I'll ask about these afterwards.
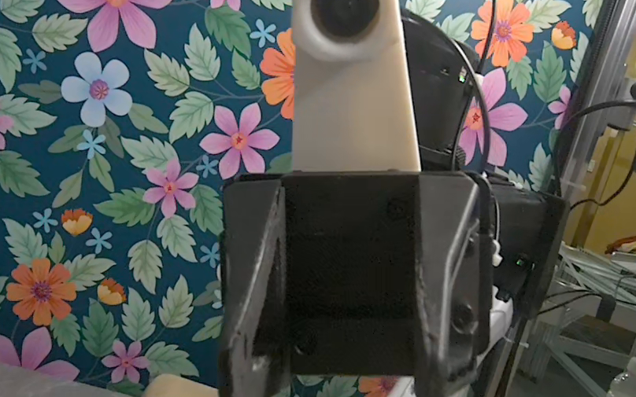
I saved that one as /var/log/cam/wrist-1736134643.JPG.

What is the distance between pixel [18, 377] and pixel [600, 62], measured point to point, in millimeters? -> about 834 mm
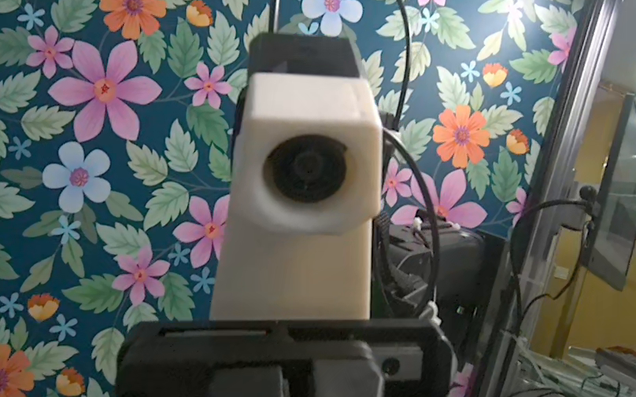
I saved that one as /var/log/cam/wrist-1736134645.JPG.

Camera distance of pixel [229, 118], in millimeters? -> about 745 mm
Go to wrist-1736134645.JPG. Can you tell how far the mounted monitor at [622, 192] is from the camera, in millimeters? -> about 690 mm
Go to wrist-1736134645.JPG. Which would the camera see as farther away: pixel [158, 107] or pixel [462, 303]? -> pixel [158, 107]
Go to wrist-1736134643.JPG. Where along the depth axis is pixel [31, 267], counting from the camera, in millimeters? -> about 731 mm
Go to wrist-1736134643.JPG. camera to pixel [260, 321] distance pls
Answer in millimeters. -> about 154 mm
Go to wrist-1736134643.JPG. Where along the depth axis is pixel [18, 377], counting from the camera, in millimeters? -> about 666 mm
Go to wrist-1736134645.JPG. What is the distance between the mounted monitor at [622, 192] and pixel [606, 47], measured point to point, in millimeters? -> about 229 mm
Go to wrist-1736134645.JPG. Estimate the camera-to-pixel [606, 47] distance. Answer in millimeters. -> about 777 mm
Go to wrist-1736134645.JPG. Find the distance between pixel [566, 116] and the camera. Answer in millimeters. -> about 771 mm
